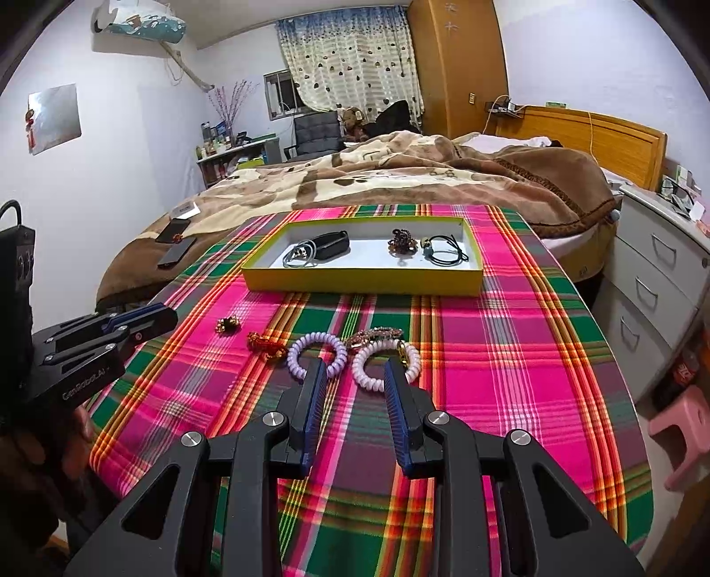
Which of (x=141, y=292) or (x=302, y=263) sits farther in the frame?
(x=141, y=292)

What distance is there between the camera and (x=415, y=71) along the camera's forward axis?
190.6 cm

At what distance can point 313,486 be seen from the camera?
14.1 centimetres

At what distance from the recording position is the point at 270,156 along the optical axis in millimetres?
2264

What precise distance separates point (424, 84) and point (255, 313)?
2.66m

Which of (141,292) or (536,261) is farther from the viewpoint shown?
(141,292)

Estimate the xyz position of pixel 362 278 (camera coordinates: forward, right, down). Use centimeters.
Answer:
(28.6, 1.0, -2.0)

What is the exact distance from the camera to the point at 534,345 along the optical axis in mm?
205

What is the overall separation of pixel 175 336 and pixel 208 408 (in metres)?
0.13

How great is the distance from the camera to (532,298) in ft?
0.83

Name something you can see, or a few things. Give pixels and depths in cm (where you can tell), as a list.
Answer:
- looped cord (446, 251)
- bed (400, 178): 90.7 cm
- tablecloth (510, 355): 20.3 cm
- clip (373, 335): 23.7 cm
- band (289, 258)
- tray (362, 282): 29.0 cm

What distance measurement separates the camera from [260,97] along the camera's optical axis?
2.15 meters

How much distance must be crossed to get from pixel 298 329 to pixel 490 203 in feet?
2.09

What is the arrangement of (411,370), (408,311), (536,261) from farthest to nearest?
(536,261), (408,311), (411,370)

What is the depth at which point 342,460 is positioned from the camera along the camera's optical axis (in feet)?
0.51

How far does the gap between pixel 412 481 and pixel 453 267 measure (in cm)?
25.2

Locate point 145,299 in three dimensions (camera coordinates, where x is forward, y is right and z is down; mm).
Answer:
(610, -588, 5)

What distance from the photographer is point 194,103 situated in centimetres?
186.3
